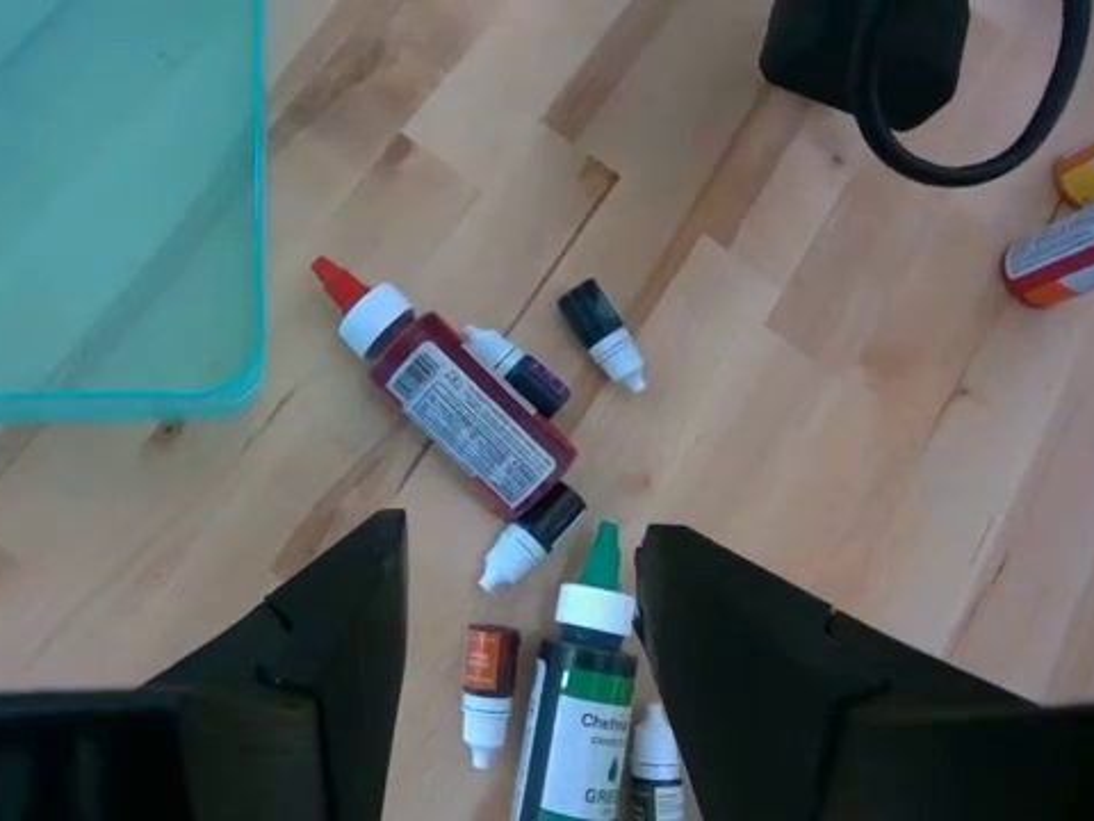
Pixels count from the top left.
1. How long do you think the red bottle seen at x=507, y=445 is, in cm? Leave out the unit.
12.0
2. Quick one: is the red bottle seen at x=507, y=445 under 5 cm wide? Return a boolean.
true
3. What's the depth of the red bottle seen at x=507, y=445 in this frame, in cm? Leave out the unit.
25.9
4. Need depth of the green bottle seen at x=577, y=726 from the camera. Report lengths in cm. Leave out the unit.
24.3
